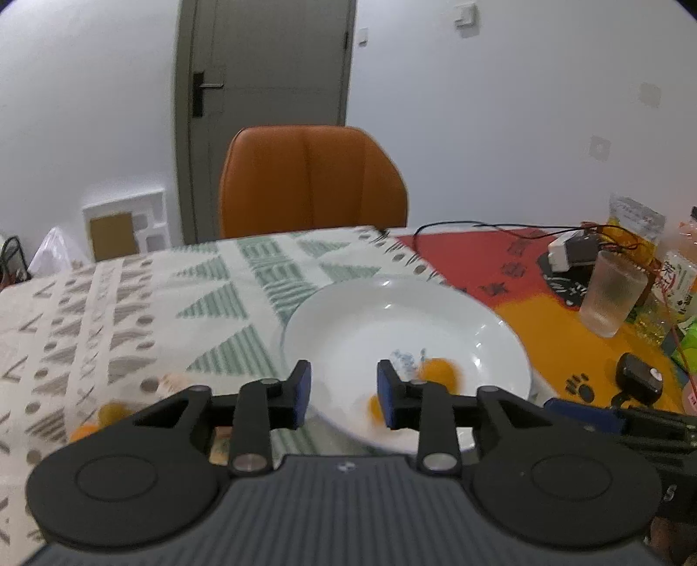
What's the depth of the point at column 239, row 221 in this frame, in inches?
24.1 in

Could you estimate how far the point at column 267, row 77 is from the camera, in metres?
1.296 m

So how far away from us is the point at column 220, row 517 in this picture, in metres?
0.042 m

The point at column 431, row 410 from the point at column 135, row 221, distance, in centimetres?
169.1 cm

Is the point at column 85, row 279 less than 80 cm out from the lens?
yes

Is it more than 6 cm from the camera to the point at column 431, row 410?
yes

